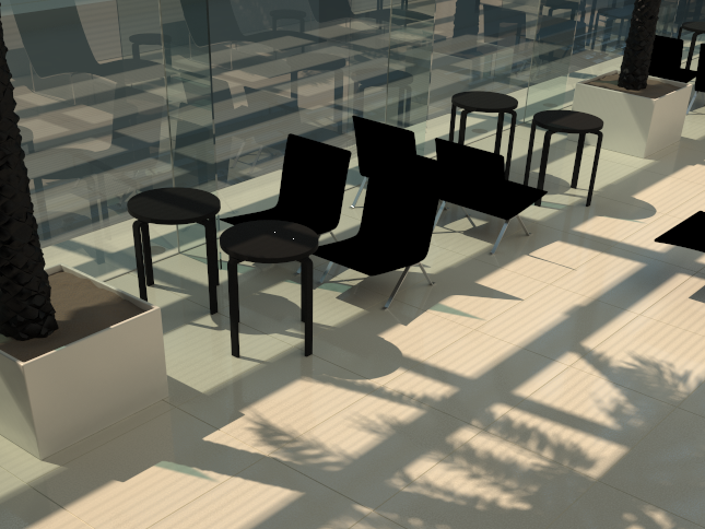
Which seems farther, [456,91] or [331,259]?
[456,91]

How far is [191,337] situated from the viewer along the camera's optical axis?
7051mm

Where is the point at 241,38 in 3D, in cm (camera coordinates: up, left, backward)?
(179, 91, -840)

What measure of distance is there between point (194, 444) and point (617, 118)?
7450 mm

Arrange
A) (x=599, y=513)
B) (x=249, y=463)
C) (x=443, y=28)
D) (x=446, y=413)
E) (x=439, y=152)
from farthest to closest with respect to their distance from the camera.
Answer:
(x=443, y=28) > (x=439, y=152) > (x=446, y=413) > (x=249, y=463) > (x=599, y=513)

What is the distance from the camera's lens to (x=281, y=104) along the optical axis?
8.98 metres

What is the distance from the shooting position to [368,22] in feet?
31.6

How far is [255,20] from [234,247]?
8.62ft

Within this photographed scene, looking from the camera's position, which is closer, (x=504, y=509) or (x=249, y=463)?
(x=504, y=509)

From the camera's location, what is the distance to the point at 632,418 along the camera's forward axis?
622cm

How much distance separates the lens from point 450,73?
10.9 meters

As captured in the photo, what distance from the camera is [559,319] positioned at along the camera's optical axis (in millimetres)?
7516

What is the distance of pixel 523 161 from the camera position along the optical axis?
11.1m

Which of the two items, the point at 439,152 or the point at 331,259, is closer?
the point at 331,259

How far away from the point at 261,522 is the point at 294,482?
0.42 metres

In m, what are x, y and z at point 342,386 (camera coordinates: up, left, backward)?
(-0.82, 0.07, -6.47)

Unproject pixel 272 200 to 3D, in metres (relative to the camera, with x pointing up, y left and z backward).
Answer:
(0.57, 0.74, -9.21)

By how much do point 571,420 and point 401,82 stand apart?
4797mm

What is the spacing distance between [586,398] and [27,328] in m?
3.61

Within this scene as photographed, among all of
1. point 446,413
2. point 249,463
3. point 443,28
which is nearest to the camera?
point 249,463

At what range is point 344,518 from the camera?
5143 millimetres

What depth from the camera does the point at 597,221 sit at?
950 centimetres

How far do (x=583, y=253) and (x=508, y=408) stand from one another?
2884 mm
